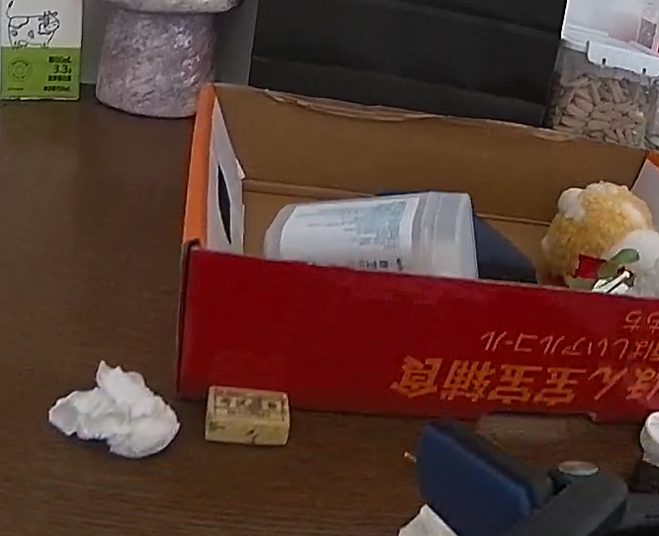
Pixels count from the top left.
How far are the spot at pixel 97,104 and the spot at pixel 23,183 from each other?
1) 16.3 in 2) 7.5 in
2)
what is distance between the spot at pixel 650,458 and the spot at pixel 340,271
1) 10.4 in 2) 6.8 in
2)
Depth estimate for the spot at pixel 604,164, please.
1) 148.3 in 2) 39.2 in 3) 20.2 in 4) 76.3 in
3)
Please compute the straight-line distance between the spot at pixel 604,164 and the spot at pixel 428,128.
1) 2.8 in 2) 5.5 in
2)
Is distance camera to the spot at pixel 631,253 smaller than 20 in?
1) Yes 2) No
1)
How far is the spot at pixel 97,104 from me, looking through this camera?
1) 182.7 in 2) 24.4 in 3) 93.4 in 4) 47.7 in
2)
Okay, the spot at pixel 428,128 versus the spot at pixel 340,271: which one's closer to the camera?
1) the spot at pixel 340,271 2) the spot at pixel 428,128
1)
